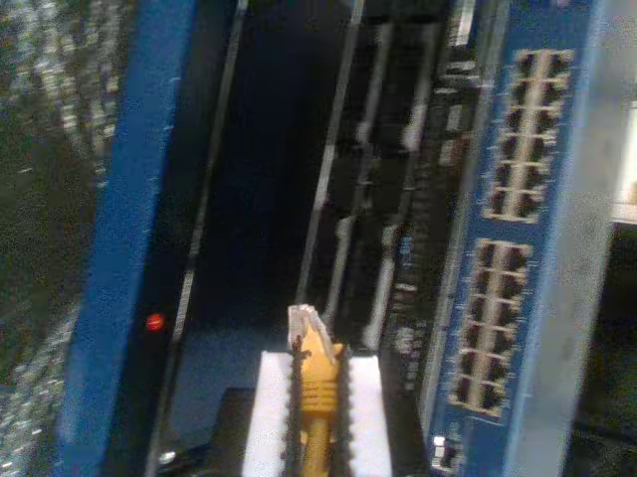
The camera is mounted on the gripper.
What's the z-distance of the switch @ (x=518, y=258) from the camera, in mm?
about 304 millimeters
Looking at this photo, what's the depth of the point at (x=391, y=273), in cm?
about 32.5 centimeters
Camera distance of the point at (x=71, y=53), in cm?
about 30.4 centimeters
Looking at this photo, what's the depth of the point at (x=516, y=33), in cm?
about 30.6 centimeters
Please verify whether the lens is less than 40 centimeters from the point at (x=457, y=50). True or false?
true
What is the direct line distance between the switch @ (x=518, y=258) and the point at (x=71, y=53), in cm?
about 24.5 centimeters
